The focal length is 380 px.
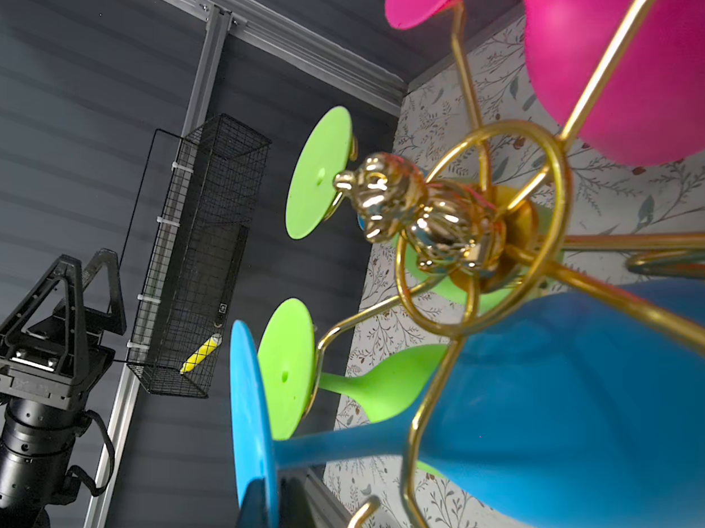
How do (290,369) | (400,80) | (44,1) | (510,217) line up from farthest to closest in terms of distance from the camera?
(400,80)
(44,1)
(290,369)
(510,217)

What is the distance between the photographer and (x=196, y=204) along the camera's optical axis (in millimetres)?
620

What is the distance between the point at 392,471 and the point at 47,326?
47.2 cm

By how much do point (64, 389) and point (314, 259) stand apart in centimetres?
54.4

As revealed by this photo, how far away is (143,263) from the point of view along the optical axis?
0.586 meters

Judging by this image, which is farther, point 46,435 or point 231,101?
point 231,101

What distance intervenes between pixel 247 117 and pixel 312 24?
191 mm

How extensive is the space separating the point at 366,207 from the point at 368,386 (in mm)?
131

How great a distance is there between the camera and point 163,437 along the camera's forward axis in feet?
1.955

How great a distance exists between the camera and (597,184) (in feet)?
1.415

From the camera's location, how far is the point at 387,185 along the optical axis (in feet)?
0.380

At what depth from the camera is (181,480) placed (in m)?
0.609

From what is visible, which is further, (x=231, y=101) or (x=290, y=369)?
(x=231, y=101)

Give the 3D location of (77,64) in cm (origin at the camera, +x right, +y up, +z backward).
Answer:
(-43.8, 30.1, -54.7)

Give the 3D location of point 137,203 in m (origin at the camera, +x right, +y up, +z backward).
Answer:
(-0.361, 0.095, -0.585)

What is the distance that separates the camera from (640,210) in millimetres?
393

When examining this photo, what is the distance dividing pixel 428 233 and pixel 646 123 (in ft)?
0.512

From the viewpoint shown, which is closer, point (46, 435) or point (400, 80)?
point (46, 435)

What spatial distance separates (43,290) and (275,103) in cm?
57.9

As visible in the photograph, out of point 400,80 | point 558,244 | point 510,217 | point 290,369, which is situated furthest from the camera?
point 400,80

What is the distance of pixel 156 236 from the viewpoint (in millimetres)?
582

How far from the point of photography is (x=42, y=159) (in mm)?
515

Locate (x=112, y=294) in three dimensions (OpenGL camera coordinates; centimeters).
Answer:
(-23.2, -2.7, -32.8)
